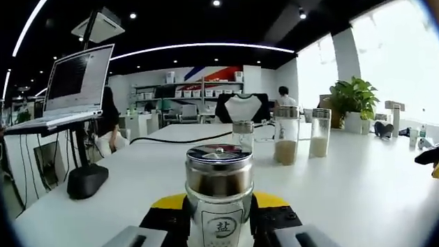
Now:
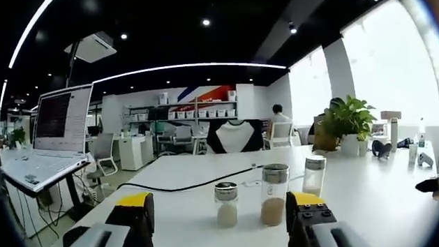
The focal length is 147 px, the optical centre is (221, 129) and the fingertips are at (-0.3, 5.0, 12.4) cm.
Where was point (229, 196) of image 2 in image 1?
[246, 129]
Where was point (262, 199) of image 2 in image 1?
[274, 142]
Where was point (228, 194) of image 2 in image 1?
[245, 127]
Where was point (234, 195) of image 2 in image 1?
[250, 129]
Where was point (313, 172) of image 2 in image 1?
[321, 119]
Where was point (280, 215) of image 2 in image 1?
[292, 157]
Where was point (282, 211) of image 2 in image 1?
[294, 154]
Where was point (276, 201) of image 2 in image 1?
[288, 143]
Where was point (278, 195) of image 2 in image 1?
[290, 137]
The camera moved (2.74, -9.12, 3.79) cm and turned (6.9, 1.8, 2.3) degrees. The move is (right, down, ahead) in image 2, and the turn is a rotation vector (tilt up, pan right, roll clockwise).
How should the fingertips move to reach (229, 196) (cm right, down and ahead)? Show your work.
In image 1: (246, 129)
Lens distortion: too large to triangulate
Depth ~ 24.6 cm
Right of the camera ~ 1.5 cm
Down from the camera ~ 12.1 cm
From the fingertips = (right, down, depth) - fingertips = (1.5, 12.1, 24.6) - (-0.3, 5.0, 12.4) = (1.8, 7.1, 12.2) cm
Would closing now pinch that exact spot? no
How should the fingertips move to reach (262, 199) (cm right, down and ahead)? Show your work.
In image 1: (274, 142)
Lens distortion: too large to triangulate
Depth ~ 25.5 cm
Right of the camera ~ 7.9 cm
Down from the camera ~ 13.5 cm
From the fingertips = (right, down, depth) - fingertips = (7.9, 13.5, 25.5) - (-0.3, 5.0, 12.4) = (8.2, 8.5, 13.1) cm
Would closing now pinch that exact spot? no
